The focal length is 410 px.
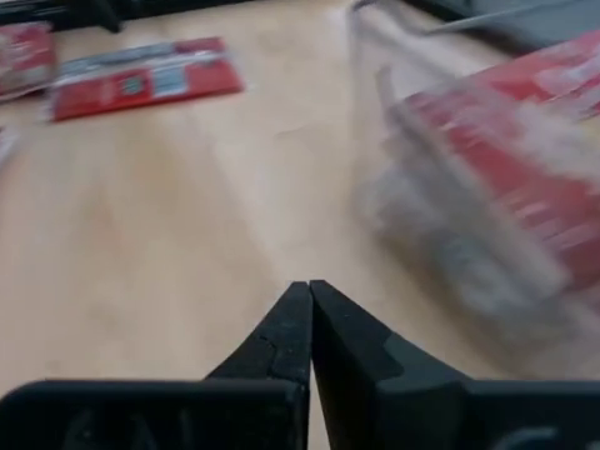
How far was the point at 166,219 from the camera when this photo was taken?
232 mm

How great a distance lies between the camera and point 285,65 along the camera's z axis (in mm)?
380

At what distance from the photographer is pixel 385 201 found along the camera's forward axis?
22.5cm

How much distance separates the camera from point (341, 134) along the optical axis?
0.299m

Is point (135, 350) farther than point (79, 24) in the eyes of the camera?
No

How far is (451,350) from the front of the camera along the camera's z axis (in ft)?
0.594

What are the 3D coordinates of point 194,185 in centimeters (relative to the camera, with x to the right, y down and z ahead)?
(-6.8, -2.5, 25.3)

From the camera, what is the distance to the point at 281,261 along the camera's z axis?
21.2cm

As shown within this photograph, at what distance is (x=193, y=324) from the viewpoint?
18.4cm

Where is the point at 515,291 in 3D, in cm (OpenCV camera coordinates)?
(8.2, 2.6, 16.2)

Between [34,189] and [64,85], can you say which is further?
[64,85]

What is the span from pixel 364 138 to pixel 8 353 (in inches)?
9.79

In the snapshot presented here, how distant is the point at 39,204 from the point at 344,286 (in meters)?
0.191

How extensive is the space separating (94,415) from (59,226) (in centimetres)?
22.7

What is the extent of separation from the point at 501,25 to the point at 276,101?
0.826ft

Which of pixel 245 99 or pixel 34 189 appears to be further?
pixel 245 99

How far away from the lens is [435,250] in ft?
0.640
